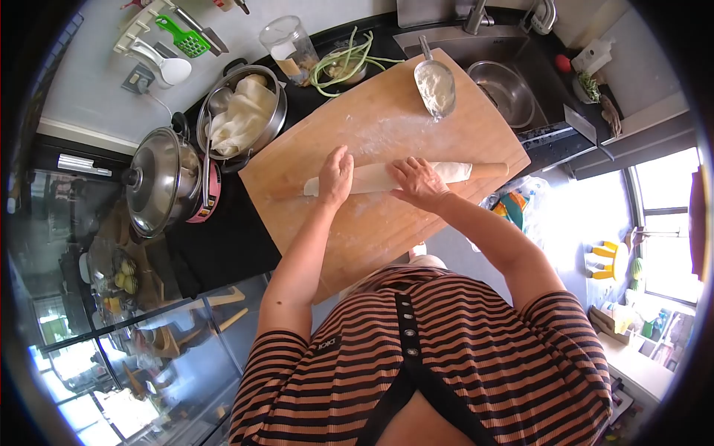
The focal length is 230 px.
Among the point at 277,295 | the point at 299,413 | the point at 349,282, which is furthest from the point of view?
the point at 349,282

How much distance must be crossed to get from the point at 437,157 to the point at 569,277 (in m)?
1.509

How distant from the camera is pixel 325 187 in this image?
1.331ft

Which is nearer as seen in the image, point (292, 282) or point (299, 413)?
point (299, 413)

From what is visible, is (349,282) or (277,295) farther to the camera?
(349,282)

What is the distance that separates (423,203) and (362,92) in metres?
0.319

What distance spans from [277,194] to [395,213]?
27.5 cm

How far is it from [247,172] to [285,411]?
20.86 inches

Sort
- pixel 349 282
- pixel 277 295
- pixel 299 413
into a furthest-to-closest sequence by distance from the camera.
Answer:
1. pixel 349 282
2. pixel 277 295
3. pixel 299 413

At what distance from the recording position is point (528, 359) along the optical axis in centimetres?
13.4

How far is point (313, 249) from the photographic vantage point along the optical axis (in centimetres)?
36.1

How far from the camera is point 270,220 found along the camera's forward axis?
52.6cm

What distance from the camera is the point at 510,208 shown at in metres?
0.502

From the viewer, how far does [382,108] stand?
1.596ft

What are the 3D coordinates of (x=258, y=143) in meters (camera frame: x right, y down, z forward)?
(-0.241, -0.196, 0.498)

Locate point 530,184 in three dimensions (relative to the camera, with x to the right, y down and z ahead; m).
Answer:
(0.459, -0.107, 0.478)

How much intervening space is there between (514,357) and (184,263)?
0.805 m

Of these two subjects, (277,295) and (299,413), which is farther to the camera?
(277,295)

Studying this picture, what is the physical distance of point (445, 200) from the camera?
0.380 meters

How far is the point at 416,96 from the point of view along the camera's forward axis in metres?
0.465

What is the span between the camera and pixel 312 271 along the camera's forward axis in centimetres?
35.0

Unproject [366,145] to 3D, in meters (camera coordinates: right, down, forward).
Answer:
(0.021, -0.175, 0.493)

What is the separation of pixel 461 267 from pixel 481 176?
2.842 feet
